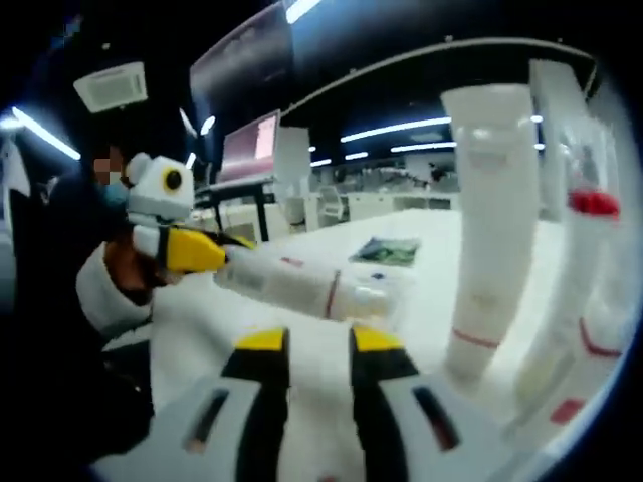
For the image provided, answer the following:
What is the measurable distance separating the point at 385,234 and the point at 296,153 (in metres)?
4.618

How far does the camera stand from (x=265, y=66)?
20.56 inches

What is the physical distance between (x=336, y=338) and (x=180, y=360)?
5.98 inches

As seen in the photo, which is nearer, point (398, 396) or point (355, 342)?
point (398, 396)

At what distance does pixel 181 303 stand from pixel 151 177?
184 mm

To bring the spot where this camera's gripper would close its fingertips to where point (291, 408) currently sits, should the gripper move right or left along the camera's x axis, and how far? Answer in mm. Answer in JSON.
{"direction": "left", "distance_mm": 30}

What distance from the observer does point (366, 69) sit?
7.389 ft

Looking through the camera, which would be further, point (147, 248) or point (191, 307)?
point (191, 307)

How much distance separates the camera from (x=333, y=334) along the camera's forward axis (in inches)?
7.26

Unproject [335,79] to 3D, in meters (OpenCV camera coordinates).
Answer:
(0.239, -2.549, 2.684)

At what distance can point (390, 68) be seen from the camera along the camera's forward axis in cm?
234.0

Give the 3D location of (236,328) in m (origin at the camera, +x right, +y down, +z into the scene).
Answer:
(-0.089, 0.097, 0.198)

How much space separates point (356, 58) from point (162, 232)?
3.200m

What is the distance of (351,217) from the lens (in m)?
3.214

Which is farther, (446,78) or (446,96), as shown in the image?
(446,78)

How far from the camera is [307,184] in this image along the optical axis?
13.765 ft

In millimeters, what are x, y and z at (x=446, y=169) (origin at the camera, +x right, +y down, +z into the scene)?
(3087, -1686, 4284)

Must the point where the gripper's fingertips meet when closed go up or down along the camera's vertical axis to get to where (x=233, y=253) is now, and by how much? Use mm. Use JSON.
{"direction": "up", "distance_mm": 46}

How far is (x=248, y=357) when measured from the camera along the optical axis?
7.4cm

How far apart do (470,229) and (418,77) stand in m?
3.800

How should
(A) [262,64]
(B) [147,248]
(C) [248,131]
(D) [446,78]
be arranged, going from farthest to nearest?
(D) [446,78]
(C) [248,131]
(A) [262,64]
(B) [147,248]

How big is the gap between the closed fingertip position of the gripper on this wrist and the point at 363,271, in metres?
0.205

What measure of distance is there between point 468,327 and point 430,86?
407.1 centimetres

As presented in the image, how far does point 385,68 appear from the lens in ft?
7.756

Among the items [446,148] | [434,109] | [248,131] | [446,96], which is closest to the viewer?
[446,96]

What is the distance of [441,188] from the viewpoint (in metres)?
4.305

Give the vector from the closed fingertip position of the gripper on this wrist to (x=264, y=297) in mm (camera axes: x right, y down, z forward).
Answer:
(-44, -20, -10)
